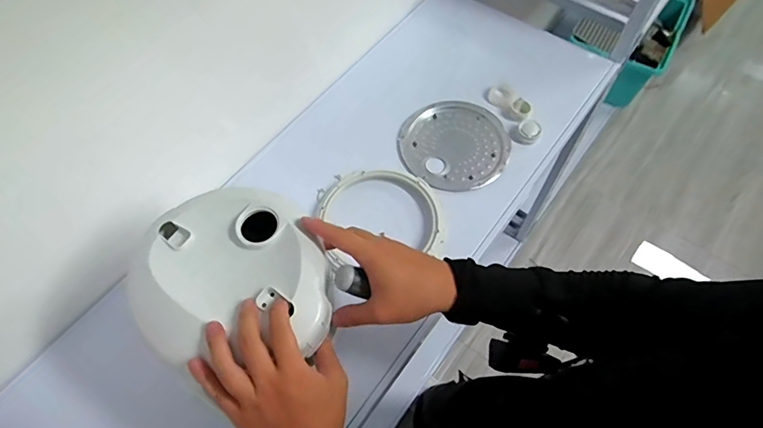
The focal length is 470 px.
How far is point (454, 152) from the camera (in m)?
0.800
